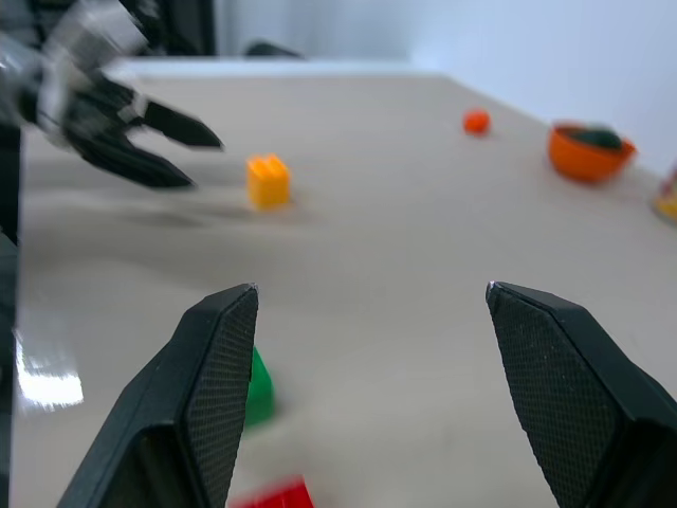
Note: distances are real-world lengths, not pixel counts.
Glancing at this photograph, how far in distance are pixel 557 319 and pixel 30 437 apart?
0.241 meters

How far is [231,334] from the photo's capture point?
0.078 m

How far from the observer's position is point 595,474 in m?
0.062

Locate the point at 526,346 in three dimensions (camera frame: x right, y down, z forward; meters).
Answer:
(0.038, 0.019, 0.083)

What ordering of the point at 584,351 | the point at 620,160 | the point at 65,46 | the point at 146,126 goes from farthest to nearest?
the point at 620,160 > the point at 146,126 > the point at 65,46 > the point at 584,351

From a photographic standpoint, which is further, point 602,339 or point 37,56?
point 37,56

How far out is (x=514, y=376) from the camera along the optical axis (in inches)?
3.56

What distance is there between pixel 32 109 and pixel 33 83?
20 millimetres

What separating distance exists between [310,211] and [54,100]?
21.9 centimetres

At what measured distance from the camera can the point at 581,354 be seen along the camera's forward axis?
0.066 meters

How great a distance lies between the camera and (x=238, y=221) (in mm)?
374

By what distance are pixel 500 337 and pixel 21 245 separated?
14.13 inches

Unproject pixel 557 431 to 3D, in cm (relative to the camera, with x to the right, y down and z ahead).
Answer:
(3.8, 3.1, 7.1)

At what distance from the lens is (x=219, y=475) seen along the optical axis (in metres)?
0.069

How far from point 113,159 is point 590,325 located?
32.9 centimetres

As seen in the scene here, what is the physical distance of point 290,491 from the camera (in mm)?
164

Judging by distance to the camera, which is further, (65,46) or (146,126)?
(146,126)

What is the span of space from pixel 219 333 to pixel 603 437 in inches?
2.43

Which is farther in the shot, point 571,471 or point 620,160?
point 620,160

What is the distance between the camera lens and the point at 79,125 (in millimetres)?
306

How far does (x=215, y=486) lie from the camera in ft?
0.218

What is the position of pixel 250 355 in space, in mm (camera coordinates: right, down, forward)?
(-19, 22, 92)

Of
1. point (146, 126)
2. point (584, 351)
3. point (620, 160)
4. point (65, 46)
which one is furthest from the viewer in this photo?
point (620, 160)
